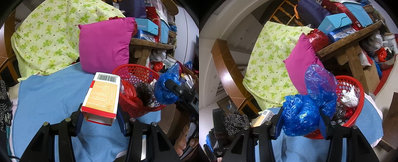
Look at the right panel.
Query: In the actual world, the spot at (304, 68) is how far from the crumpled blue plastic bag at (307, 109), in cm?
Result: 32.7
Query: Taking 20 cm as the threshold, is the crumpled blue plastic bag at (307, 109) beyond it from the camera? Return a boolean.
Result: false
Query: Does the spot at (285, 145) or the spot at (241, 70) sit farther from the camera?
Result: spot at (241, 70)
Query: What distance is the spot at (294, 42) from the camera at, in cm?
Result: 64.9
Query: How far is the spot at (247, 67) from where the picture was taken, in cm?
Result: 348.4
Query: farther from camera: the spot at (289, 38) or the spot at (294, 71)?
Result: spot at (289, 38)
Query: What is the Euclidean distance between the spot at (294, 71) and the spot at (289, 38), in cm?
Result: 44.0
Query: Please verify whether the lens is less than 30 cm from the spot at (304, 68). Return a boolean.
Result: false
